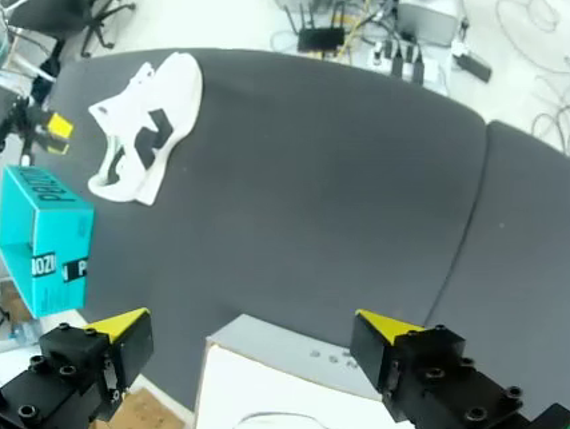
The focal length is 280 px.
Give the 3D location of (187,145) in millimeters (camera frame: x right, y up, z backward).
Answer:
(-168, 121, -459)

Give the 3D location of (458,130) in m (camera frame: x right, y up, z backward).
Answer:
(0.242, 0.112, -0.323)

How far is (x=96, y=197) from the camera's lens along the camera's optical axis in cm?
55.0

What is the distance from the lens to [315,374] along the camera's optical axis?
0.30 m

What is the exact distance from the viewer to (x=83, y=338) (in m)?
0.06

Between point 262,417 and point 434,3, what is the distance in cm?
124.1

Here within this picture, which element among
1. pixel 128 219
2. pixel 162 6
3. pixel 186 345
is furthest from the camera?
pixel 162 6

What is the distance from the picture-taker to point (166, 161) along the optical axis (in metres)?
0.46

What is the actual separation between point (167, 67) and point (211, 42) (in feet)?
3.79

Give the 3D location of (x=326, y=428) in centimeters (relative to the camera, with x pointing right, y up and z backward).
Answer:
(8.0, -35.6, -37.0)

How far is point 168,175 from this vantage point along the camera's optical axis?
0.47 metres

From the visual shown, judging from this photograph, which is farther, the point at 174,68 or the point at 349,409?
the point at 174,68

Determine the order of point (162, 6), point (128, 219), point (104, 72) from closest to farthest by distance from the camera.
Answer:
point (128, 219) → point (104, 72) → point (162, 6)

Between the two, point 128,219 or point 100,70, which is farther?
point 100,70

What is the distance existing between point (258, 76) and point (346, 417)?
22.52 inches

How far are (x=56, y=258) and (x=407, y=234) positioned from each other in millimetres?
684

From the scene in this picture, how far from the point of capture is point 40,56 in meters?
1.81

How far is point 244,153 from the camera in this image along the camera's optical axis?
42.3 cm

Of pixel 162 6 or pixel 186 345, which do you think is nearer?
pixel 186 345

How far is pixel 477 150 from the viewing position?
12.40 inches

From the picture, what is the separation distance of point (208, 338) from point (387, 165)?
328 millimetres

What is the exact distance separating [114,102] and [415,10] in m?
0.98

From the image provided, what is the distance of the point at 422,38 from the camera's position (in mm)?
860
